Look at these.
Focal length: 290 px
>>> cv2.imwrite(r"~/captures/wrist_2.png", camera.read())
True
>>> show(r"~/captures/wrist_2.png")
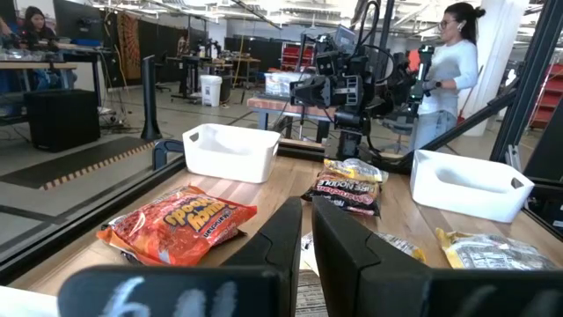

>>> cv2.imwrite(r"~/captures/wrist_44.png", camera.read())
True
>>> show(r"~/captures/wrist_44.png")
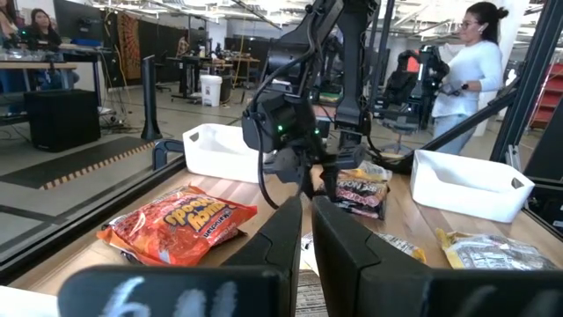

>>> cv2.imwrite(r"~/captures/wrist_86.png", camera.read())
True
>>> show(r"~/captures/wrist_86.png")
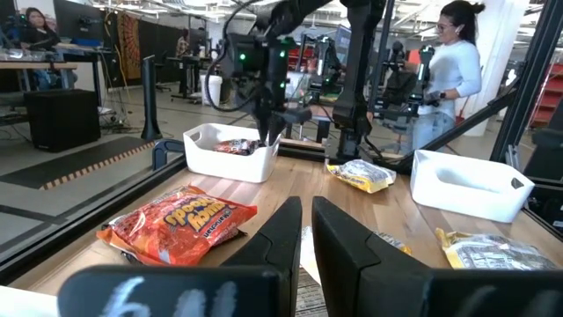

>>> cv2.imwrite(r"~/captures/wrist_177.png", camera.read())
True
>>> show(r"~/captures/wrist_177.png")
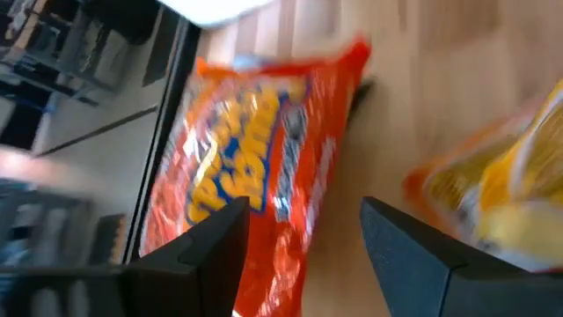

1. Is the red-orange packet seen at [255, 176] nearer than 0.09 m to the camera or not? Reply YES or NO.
NO.
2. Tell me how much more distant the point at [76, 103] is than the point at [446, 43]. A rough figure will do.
Compared with the point at [446, 43], the point at [76, 103] is farther from the lens by 3.5 m.
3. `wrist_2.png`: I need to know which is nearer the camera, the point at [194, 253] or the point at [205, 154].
Of the two, the point at [194, 253] and the point at [205, 154], the one nearest the camera is the point at [194, 253].
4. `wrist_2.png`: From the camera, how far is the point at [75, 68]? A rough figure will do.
The depth of the point at [75, 68] is 3.4 m.
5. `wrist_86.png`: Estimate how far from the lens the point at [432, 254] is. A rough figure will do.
The camera sees the point at [432, 254] at a depth of 0.4 m.
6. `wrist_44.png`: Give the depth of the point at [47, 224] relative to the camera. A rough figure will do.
The range from the camera to the point at [47, 224] is 1.8 m.
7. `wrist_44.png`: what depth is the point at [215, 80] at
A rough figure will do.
The camera depth at the point at [215, 80] is 4.9 m.
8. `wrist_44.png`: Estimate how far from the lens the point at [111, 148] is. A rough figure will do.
Along the camera's viewing axis, the point at [111, 148] is 3.2 m out.
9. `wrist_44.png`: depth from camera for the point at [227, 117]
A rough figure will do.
As far as I can tell, the point at [227, 117] is 4.8 m from the camera.
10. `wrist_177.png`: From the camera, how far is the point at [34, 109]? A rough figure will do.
The camera depth at the point at [34, 109] is 3.6 m.
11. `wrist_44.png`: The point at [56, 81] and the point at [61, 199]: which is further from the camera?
Between the point at [56, 81] and the point at [61, 199], the object deeper in the scene is the point at [56, 81].
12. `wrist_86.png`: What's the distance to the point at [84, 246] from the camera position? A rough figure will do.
The distance between the lens and the point at [84, 246] is 0.4 m.
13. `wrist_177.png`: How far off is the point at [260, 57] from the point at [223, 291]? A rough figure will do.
The direct distance between the point at [223, 291] and the point at [260, 57] works out to 0.2 m.
